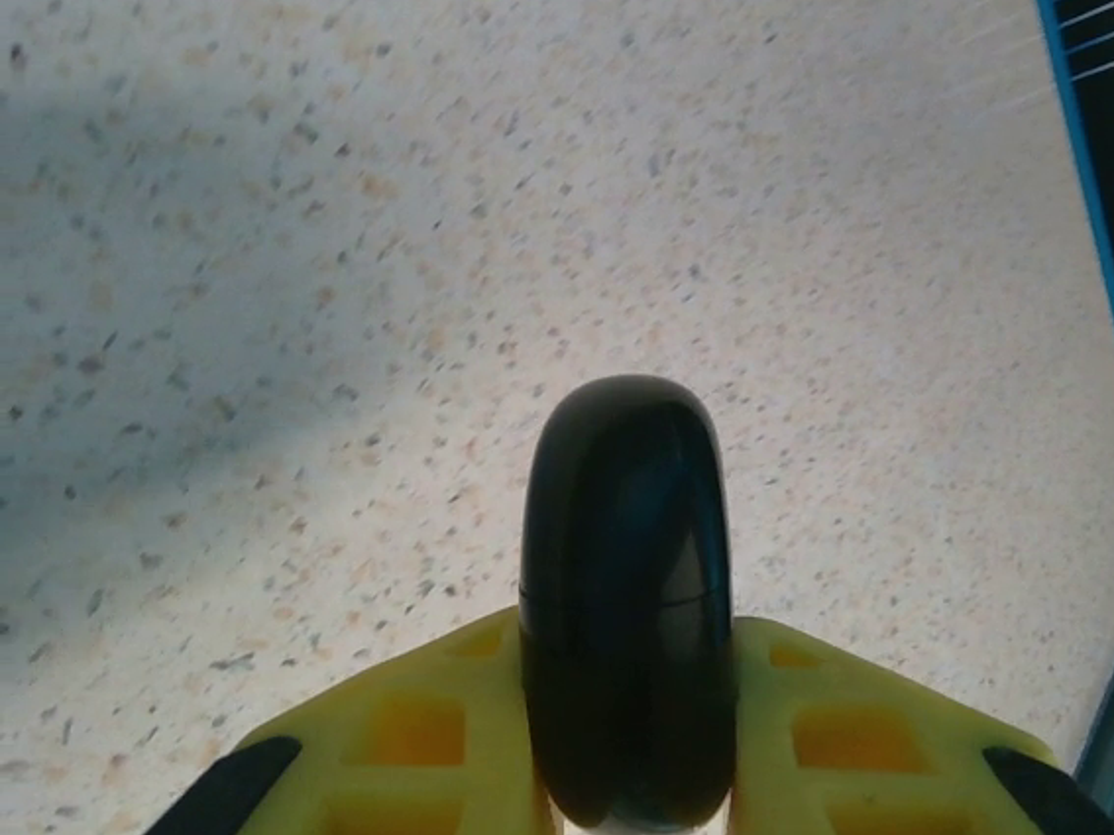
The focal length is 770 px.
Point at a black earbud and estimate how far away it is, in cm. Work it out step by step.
Position in the image: (625, 613)
Edges: (521, 615), (729, 604)
Span in pixels = √((729 − 521)² + (615 − 604)²) = 208 px
Physical span ≈ 1.9 cm
Distance = focal length × physical span / span in pixels = 770 × 1.9 / 208 = 7.0 cm
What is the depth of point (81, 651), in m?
0.12
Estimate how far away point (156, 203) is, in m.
0.13
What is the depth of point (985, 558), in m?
0.33
